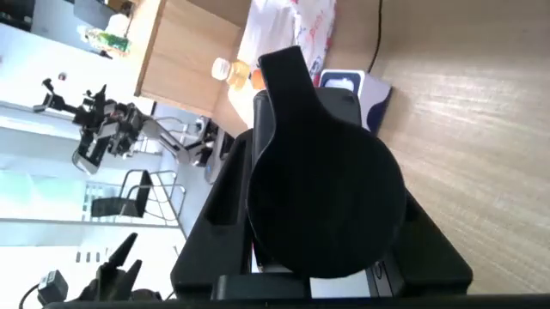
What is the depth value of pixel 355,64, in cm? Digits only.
49.9
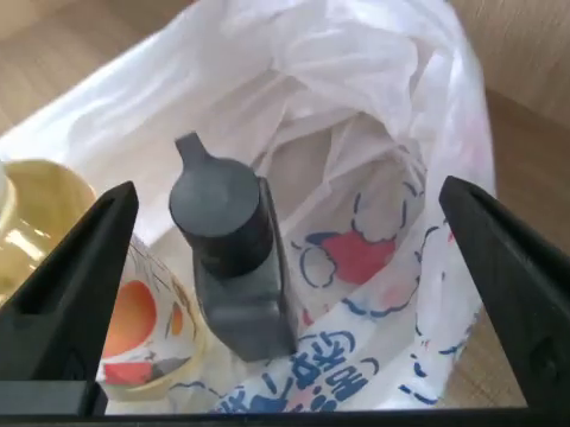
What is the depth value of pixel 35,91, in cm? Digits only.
37.5
